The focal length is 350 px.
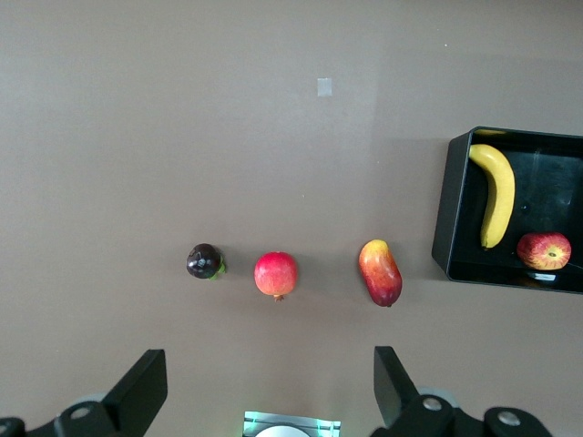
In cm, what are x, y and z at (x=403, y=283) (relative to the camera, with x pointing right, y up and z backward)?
(20.5, -11.5, -66.3)

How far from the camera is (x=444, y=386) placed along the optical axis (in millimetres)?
694

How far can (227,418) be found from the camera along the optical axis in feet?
2.375

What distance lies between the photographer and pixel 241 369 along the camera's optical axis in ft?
2.308

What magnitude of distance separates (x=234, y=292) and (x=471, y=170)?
489 millimetres

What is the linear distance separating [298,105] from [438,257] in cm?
36.2

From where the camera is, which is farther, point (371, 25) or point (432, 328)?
point (432, 328)

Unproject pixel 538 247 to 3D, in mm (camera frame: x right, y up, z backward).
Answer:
(409, -41, -585)

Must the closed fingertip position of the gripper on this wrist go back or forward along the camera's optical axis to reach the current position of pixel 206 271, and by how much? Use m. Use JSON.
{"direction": "forward", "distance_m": 0.447}

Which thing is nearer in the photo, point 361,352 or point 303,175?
point 303,175

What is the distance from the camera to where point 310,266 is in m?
0.663

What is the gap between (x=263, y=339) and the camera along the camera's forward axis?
69.1 cm

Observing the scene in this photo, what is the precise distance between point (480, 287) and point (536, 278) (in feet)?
0.298

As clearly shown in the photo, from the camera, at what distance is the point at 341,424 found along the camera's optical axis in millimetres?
717

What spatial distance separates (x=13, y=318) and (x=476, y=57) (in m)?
1.001

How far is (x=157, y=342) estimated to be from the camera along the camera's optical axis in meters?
0.701

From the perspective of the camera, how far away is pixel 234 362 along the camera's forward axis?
2.302 feet

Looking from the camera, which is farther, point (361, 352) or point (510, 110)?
point (361, 352)

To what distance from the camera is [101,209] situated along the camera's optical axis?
66.0 centimetres

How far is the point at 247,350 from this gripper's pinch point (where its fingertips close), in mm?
571

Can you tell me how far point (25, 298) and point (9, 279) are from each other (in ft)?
0.155

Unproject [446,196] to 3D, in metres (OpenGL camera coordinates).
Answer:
(0.259, 0.045, -0.597)

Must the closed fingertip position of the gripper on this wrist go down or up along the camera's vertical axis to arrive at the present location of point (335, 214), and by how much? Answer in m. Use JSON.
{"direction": "up", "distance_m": 0.077}

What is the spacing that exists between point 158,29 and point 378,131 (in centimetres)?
42.1

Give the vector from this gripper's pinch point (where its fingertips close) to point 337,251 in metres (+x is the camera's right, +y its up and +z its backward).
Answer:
(0.090, 0.008, -0.493)
